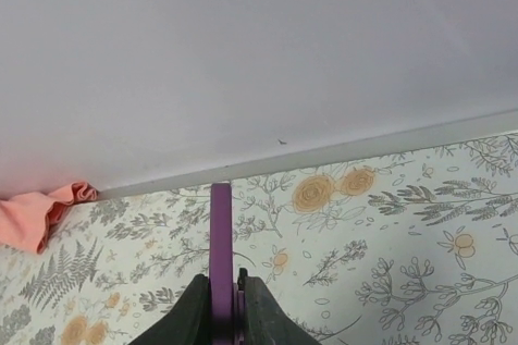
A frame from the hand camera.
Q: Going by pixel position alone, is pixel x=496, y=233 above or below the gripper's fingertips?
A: Above
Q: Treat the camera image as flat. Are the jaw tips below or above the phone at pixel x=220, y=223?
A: Below
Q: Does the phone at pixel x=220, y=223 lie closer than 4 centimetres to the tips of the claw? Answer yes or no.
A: Yes
